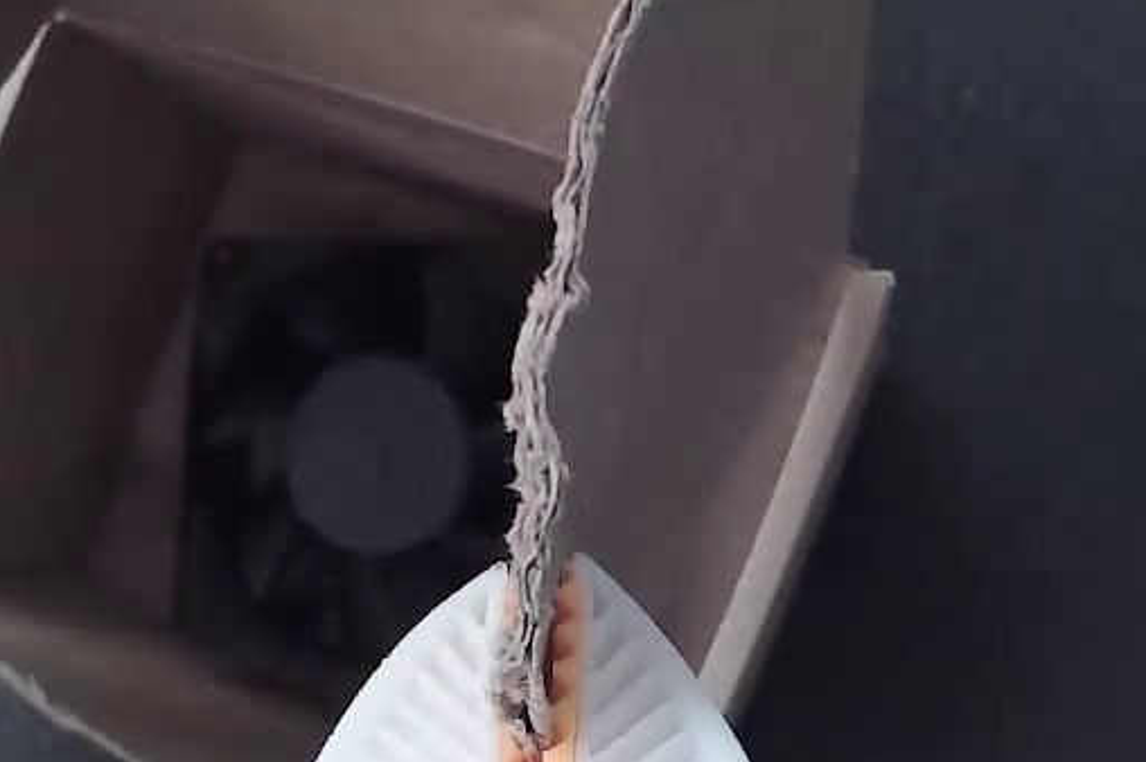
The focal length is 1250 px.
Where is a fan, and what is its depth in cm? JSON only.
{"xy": [350, 497], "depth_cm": 27.3}
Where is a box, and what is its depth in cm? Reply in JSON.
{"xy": [314, 32], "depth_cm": 20.2}
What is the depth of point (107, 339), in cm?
28.1
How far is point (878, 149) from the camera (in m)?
0.273
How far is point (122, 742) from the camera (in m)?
0.208
